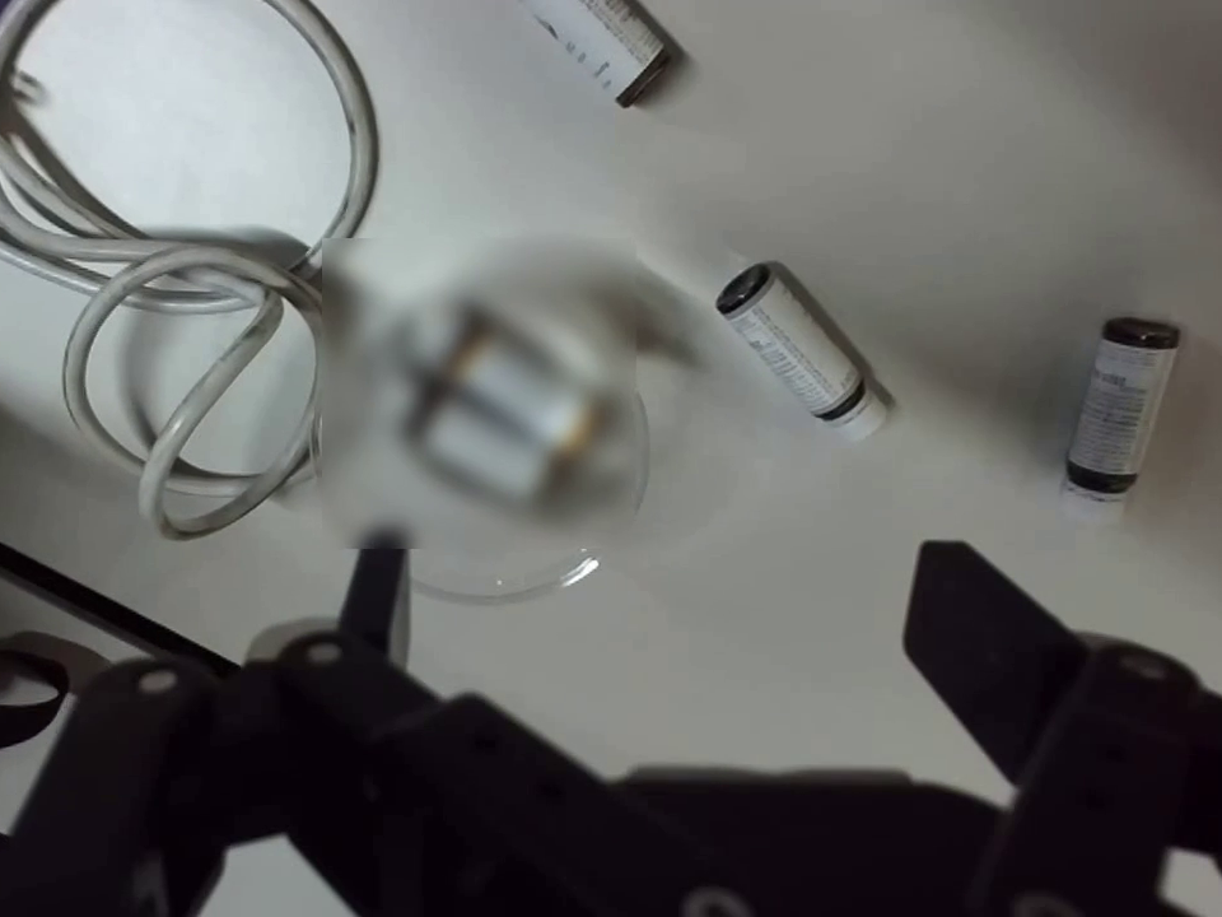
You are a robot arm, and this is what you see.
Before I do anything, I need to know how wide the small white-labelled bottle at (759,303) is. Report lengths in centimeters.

2.3 centimeters

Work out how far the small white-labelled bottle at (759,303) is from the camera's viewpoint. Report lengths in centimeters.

34.6 centimeters

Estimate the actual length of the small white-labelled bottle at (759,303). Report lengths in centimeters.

8.2 centimeters

